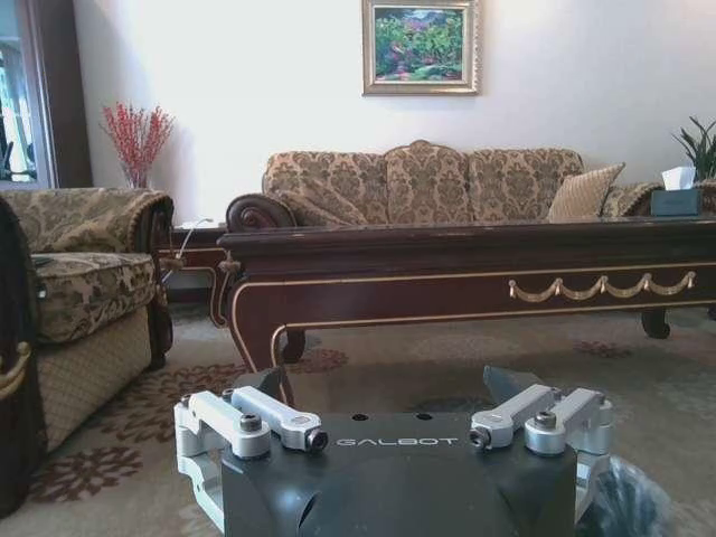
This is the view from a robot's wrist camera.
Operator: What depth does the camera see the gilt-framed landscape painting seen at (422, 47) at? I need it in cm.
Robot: about 297.8 cm
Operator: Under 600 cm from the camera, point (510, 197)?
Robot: yes
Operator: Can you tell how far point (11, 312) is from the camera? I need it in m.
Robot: about 0.839 m
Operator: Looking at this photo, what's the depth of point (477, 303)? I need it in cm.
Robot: about 99.0 cm
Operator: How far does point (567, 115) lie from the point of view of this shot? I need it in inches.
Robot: about 123.1 in
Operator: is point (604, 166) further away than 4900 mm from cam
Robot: no
